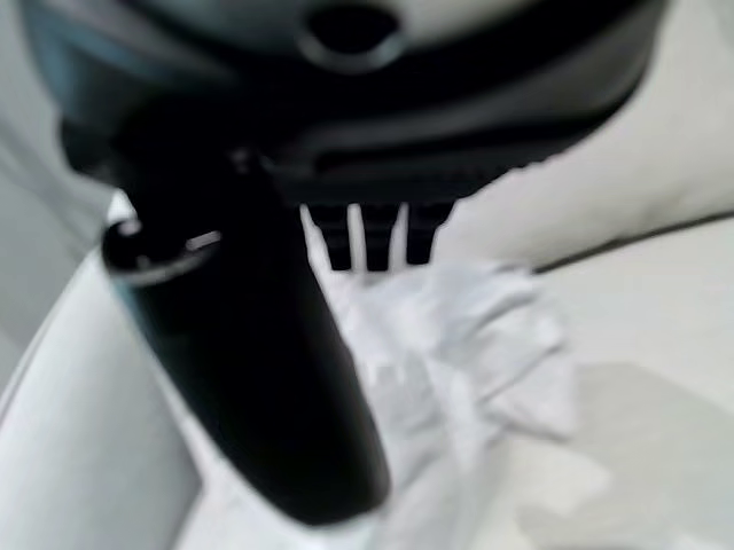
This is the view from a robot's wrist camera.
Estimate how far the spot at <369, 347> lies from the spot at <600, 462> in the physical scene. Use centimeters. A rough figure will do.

approx. 18 cm

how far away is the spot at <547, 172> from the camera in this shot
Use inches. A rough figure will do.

approx. 12 in

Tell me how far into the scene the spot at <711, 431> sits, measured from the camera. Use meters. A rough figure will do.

approx. 0.18 m

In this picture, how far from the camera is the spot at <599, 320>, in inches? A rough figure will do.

approx. 11 in

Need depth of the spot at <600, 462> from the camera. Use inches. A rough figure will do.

approx. 8 in

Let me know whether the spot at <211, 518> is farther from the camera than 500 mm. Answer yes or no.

no

